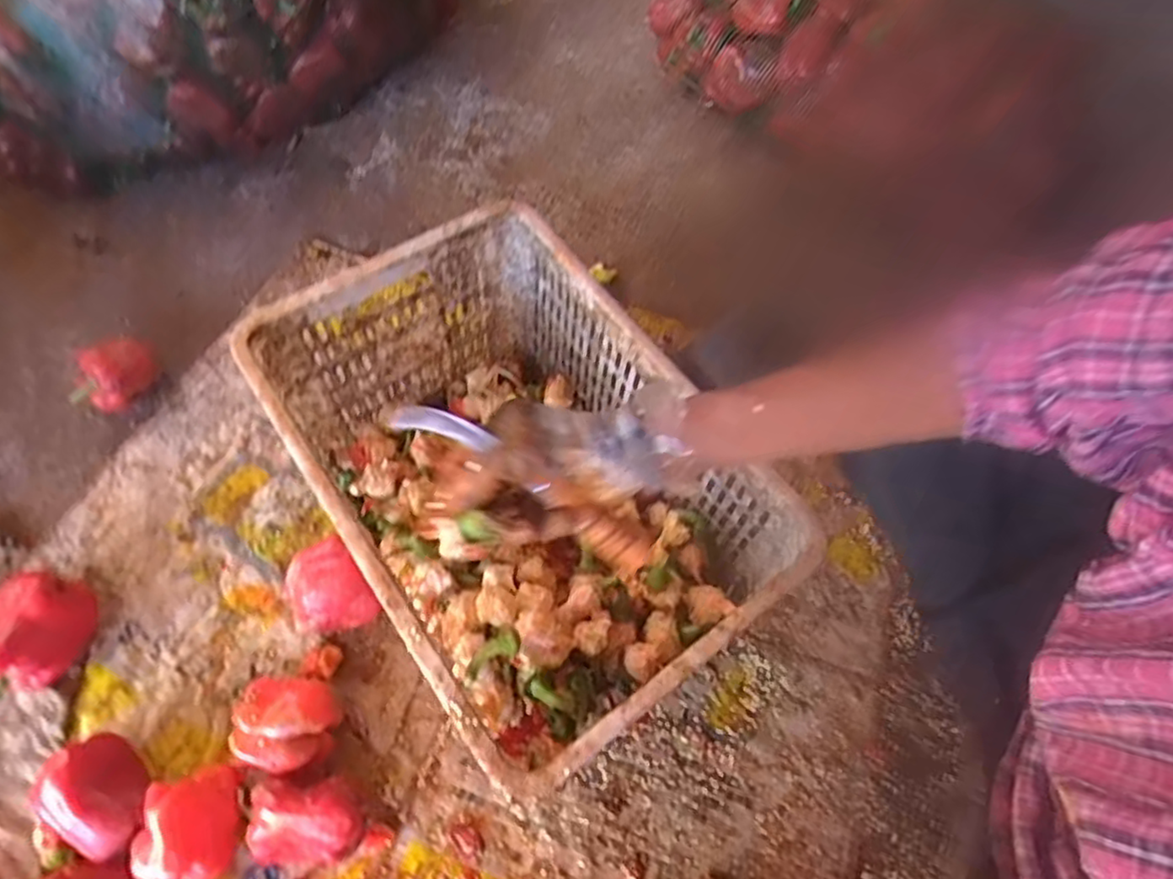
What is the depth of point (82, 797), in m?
0.635
